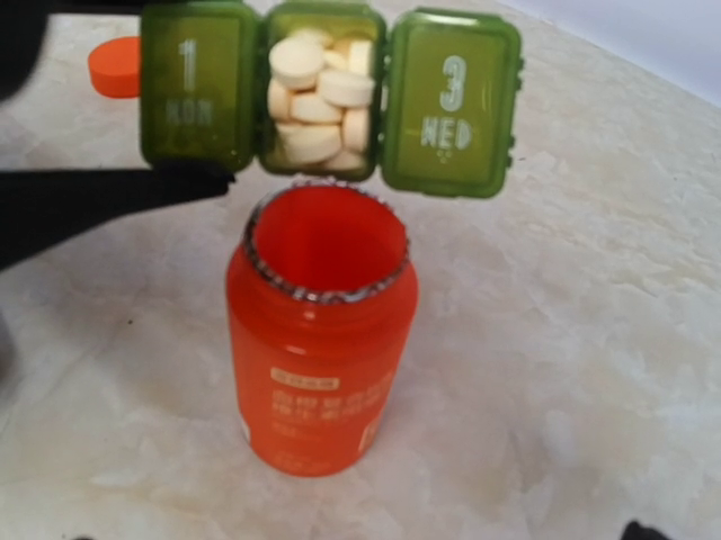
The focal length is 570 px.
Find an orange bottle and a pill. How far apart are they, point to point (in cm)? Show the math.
Orange bottle: pixel (323, 281), depth ~ 13.9 cm
Pill: pixel (296, 56), depth ~ 12.2 cm
Difference in the image plane ~ 5.0 cm
Depth difference = 13.9 - 12.2 = 1.7 cm
Total distance = sqrt(difference in the image plane**2 + depth difference**2) = sqrt(5.0**2 + 1.7**2) = 5.3 cm
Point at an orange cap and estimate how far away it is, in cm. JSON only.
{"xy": [114, 62], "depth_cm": 33.5}
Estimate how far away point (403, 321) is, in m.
0.148
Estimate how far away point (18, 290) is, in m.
0.241
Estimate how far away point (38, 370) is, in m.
0.217
